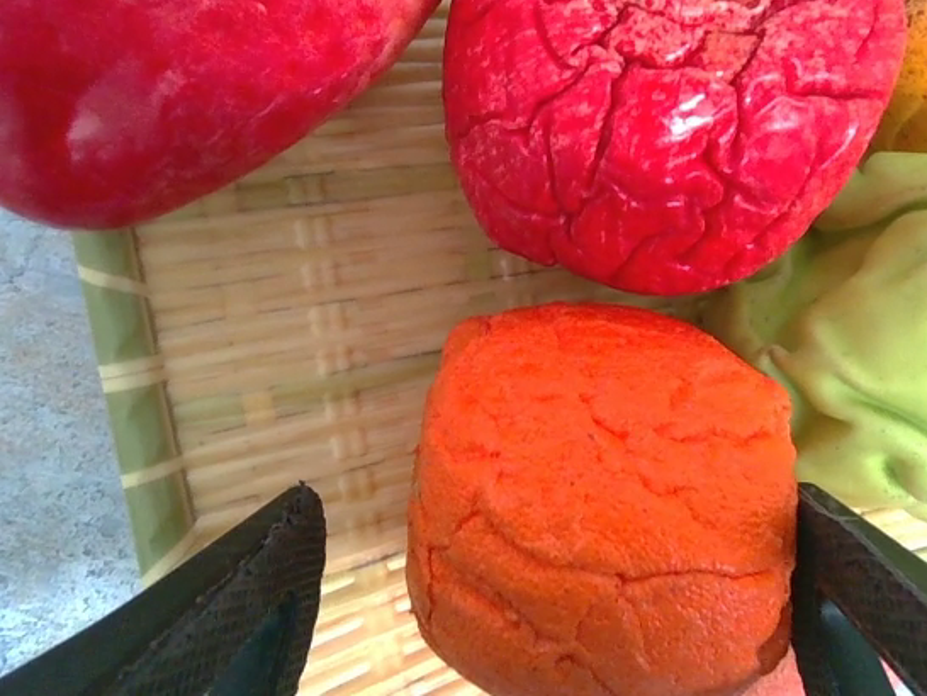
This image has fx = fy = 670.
Which sideways nudge to the adjoining green pear at (917, 359) is the risky one with the orange fruit at (603, 501) nearby, left or right from the camera's view?
A: right
B: left
B: left
To move the view from the adjoining green pear at (917, 359) over to the orange fruit at (603, 501), should the frame pan left or right?
A: right
B: left
B: left
